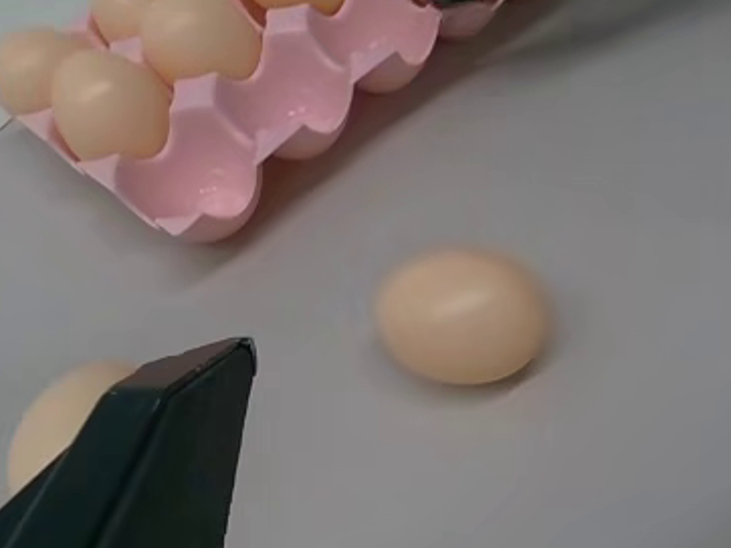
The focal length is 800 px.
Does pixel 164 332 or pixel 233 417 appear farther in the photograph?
pixel 164 332

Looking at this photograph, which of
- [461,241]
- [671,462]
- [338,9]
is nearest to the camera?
[671,462]

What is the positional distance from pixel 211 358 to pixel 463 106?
0.24 metres

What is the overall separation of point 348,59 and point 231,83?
0.05 m

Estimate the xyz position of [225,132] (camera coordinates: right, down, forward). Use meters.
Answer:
(-0.050, -0.050, 0.296)

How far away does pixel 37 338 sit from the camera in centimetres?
27.9

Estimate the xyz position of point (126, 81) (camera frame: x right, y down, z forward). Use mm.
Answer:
(-85, -68, 299)

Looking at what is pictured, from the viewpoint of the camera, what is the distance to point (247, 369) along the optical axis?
10.0cm

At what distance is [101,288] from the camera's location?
0.29 m

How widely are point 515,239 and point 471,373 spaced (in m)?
0.06

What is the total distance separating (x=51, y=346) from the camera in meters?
0.28

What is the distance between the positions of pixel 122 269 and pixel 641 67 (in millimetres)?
211

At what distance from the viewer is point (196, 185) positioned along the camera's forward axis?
29.5 centimetres

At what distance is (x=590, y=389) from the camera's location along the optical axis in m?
0.22

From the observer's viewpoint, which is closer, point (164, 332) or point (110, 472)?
point (110, 472)

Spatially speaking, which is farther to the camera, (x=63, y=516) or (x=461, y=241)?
(x=461, y=241)

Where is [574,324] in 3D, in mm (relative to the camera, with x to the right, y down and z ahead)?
(63, 15, 236)

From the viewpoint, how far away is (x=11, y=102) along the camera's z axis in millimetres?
320

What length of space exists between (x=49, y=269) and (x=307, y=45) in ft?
0.41

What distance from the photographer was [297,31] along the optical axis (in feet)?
1.00

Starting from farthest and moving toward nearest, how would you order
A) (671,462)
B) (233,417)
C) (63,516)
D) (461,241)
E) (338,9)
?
(338,9)
(461,241)
(671,462)
(233,417)
(63,516)

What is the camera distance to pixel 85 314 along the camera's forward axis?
0.28 m

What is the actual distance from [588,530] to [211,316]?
14.1 cm
